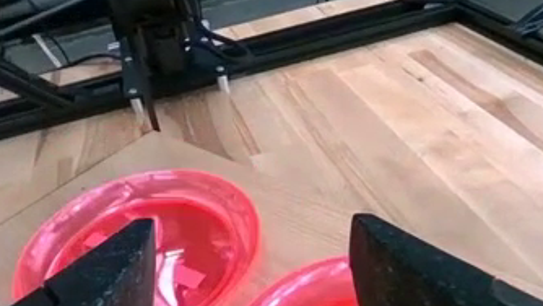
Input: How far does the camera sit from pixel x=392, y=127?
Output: 51.3 cm.
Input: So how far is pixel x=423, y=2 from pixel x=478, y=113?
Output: 26.5 cm.
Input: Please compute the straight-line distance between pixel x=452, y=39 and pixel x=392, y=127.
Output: 20.6 cm.
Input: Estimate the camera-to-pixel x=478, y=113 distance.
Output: 51.6 cm.
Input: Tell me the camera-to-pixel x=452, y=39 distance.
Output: 65.5 cm.
